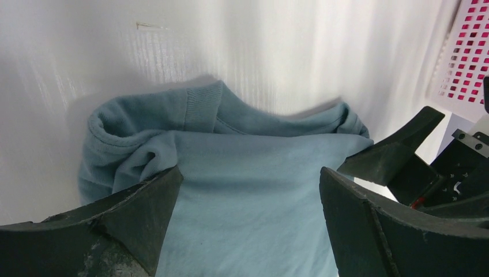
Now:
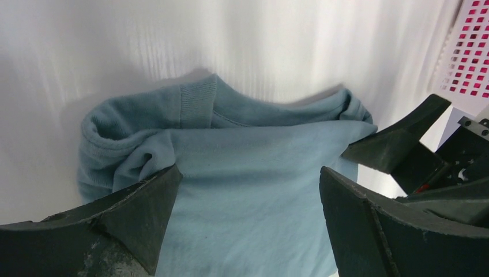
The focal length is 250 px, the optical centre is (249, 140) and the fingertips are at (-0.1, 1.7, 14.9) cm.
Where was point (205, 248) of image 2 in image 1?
[199, 255]
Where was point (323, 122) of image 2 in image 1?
[321, 134]
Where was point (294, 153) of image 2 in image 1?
[295, 163]
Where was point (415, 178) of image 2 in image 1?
[411, 190]
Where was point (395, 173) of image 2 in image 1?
[391, 185]
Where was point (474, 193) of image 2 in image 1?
[467, 211]
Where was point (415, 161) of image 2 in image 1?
[410, 174]
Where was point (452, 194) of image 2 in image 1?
[445, 213]
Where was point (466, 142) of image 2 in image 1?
[460, 155]
